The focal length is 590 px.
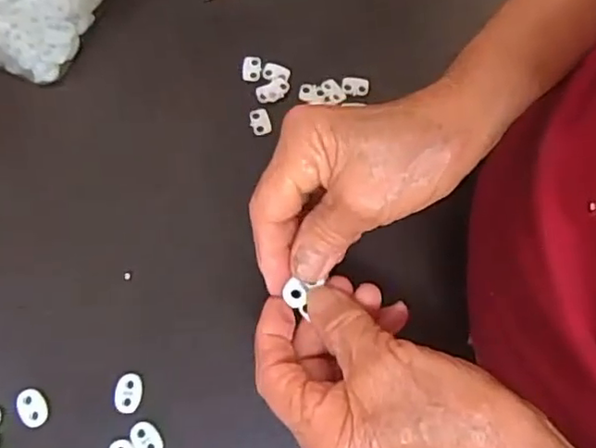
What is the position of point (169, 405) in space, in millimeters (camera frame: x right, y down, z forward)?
(-78, 111, 363)

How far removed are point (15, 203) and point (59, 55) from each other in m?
0.11

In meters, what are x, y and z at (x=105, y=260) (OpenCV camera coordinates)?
(-0.125, 0.024, 0.388)

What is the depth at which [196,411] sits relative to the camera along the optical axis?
0.36 metres

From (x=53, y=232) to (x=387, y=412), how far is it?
0.26m

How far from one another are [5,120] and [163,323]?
18.0 cm

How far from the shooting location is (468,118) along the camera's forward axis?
249 mm

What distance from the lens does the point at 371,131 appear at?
25.0cm

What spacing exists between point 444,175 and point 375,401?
0.10m

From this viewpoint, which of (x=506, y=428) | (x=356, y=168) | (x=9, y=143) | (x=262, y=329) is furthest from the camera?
(x=9, y=143)

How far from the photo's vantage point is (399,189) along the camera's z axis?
25.1cm

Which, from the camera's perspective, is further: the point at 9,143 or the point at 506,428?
the point at 9,143

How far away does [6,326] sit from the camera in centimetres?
37.4

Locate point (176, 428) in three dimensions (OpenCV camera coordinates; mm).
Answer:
(-74, 124, 360)

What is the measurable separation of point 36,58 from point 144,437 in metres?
0.26

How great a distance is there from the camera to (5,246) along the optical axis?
0.39 metres

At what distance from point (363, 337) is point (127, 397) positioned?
180mm

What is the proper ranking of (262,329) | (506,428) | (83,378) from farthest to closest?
(83,378) > (262,329) > (506,428)

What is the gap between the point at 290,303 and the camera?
11.35 inches

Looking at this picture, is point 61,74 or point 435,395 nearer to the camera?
point 435,395

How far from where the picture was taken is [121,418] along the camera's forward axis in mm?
359

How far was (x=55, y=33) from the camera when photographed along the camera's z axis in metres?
0.41

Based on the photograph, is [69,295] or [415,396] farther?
[69,295]
